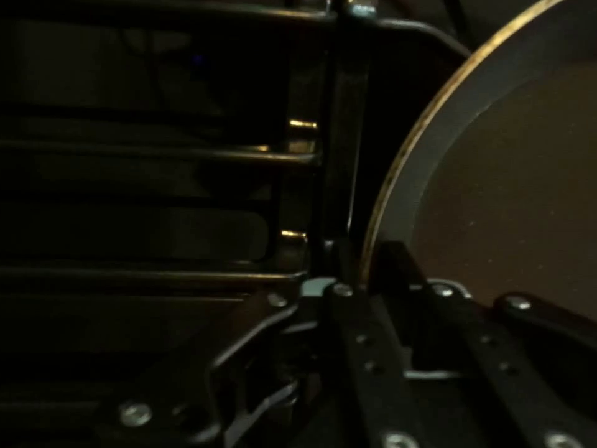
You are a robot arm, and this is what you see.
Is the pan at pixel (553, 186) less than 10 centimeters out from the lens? No.
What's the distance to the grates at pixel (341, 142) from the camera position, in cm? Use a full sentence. The grates at pixel (341, 142) is at a depth of 19.4 centimeters.
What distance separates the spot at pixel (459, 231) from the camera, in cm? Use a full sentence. The spot at pixel (459, 231) is at a depth of 18.5 centimeters.
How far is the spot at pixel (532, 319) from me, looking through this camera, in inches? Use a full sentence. The spot at pixel (532, 319) is at a depth of 4.5 inches.
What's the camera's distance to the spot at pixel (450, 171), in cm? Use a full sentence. The range from the camera to the spot at pixel (450, 171) is 17.7 centimeters.
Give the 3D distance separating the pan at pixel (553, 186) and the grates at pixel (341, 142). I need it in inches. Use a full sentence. The grates at pixel (341, 142) lies at a distance from the pan at pixel (553, 186) of about 3.4 inches.
